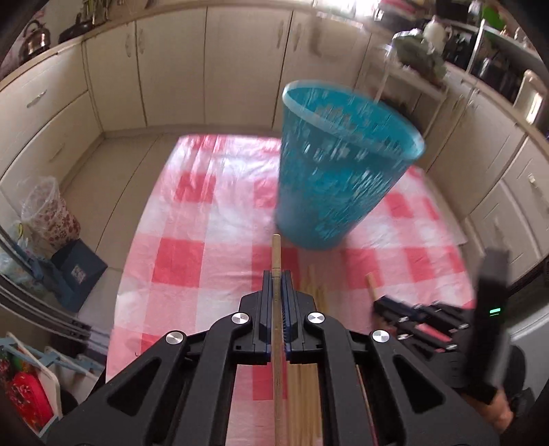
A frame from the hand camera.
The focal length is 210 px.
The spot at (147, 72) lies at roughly 71.3 cm from the camera.
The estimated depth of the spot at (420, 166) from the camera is 86.2 cm.
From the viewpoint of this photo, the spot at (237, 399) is 14.0 cm away.
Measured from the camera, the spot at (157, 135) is 104.8 cm away.
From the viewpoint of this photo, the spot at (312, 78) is 81.4 cm away.
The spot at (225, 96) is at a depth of 90.0 cm.
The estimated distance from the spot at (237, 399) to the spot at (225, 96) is 111.4 cm.
